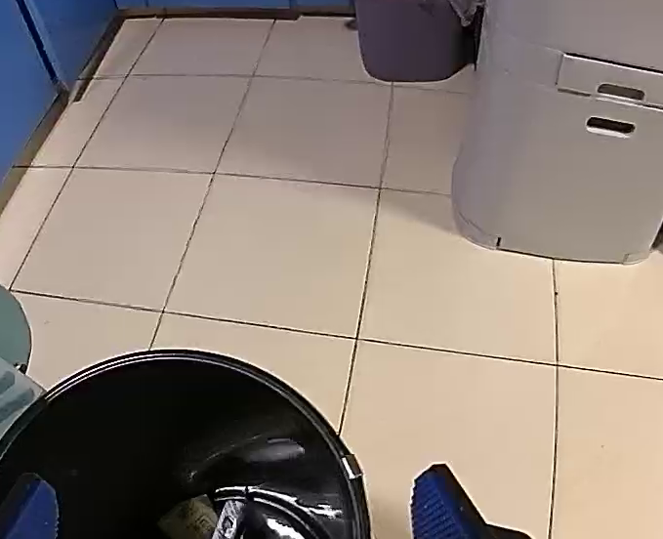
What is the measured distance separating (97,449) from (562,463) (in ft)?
2.036

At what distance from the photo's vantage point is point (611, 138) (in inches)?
29.12

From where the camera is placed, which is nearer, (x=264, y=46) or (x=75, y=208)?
(x=75, y=208)

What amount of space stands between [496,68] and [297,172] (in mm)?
442

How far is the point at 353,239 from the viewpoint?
974 mm

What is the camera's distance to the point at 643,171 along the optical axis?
776mm

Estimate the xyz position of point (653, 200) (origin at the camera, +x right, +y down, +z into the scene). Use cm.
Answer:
(49.6, -11.1, 81.7)

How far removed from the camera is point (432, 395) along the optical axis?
80.7cm

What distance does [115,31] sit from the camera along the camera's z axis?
1.405 metres

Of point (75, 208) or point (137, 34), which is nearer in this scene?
point (75, 208)

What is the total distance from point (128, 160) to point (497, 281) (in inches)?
28.28

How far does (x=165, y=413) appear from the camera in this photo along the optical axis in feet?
1.259

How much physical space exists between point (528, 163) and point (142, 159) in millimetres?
711

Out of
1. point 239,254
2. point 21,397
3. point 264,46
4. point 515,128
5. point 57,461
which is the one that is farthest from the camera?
point 264,46

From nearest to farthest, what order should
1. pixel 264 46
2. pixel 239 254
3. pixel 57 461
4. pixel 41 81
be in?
pixel 57 461 → pixel 239 254 → pixel 41 81 → pixel 264 46

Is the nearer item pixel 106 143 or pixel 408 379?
pixel 408 379

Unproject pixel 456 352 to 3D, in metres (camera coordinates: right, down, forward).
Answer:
(0.182, 0.116, 0.847)

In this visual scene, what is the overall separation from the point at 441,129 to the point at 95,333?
0.736m

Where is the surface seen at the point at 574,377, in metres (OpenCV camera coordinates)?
(0.361, 0.149, 0.817)

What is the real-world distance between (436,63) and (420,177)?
29.7cm

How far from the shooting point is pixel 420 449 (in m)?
0.762

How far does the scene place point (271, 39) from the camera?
1339 millimetres

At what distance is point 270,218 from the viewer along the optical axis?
1.005 meters
